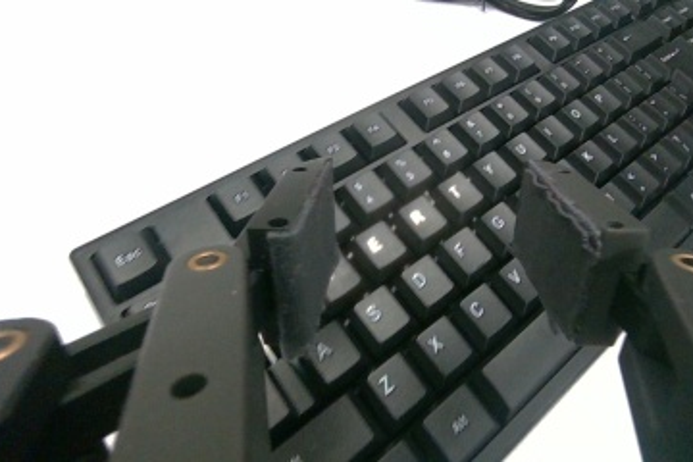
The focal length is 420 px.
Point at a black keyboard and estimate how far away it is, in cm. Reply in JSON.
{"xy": [645, 91], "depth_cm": 20.6}
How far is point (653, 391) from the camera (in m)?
0.07
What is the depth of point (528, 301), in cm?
14.0
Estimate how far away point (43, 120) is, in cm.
16.6
